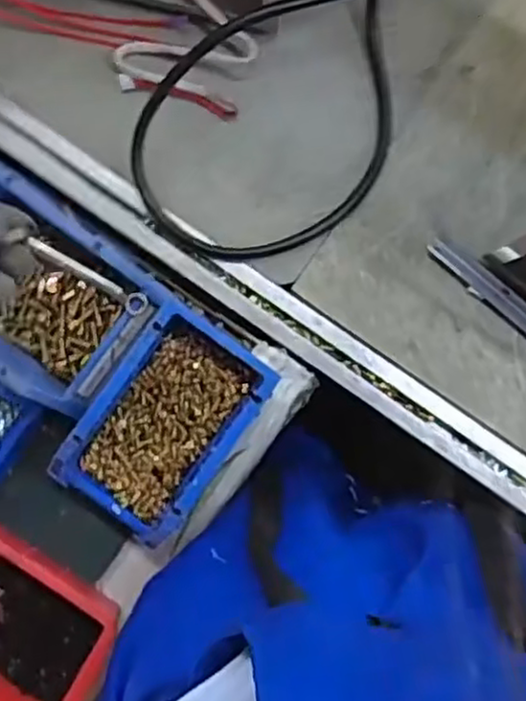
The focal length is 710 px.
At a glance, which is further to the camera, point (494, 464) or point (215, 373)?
point (494, 464)

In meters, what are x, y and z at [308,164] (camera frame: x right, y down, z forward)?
(0.041, -0.168, 0.625)

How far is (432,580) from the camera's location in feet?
1.52

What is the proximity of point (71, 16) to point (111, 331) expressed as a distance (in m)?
0.32

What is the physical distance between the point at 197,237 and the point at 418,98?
0.774ft

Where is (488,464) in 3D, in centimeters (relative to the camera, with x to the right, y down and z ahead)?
(18.8, 9.2, 62.0)

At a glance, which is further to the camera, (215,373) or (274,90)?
(274,90)

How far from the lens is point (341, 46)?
62.1 cm

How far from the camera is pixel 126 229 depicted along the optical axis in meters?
0.62

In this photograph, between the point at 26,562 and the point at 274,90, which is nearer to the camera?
the point at 26,562

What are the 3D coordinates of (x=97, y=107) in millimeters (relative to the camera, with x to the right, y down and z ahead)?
(-152, -222, 626)

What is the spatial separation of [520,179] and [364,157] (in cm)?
13.7

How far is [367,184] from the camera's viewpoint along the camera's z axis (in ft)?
2.01

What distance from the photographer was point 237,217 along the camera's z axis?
0.63m

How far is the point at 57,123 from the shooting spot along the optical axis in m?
0.63

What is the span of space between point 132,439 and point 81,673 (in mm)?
162

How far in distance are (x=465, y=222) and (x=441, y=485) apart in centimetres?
35.2

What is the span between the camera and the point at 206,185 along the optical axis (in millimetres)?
633

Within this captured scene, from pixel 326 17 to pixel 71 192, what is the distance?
28.2 cm

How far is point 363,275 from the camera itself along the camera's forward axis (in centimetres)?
62.0

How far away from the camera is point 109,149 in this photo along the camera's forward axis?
627 mm
